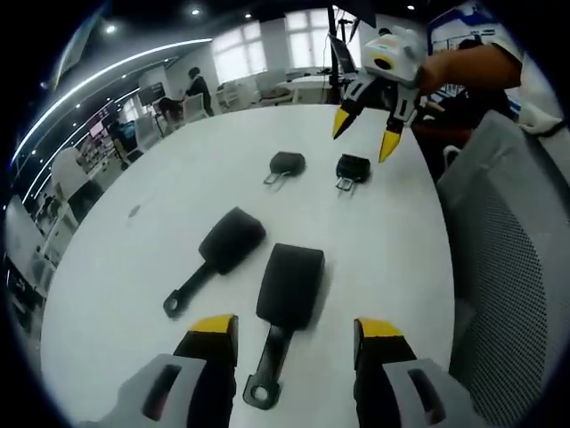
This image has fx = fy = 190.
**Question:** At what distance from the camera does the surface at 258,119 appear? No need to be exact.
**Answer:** 59 centimeters

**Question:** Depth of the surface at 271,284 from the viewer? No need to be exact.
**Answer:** 16 centimeters

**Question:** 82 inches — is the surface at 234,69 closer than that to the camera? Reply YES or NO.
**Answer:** NO

